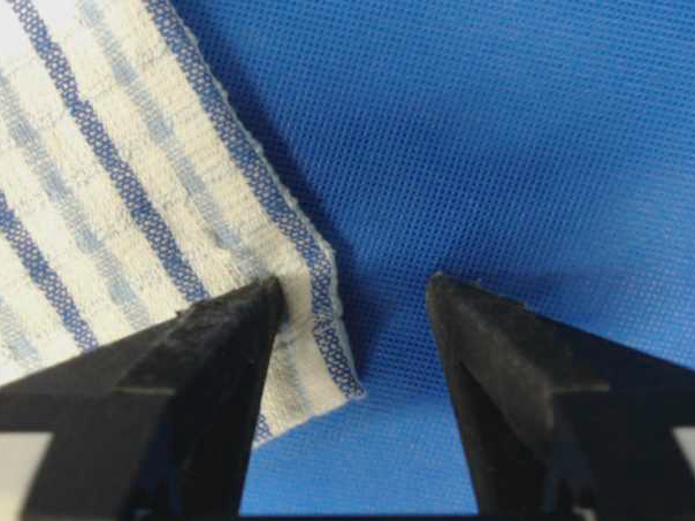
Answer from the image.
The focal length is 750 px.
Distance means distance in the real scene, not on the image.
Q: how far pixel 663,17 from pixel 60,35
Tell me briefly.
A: Straight-line distance, pixel 663,17 to pixel 60,35: 125 mm.
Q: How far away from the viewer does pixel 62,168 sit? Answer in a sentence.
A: Relative to the camera, pixel 62,168 sits at a depth of 160 mm.
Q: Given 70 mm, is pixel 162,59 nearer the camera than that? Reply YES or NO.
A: NO
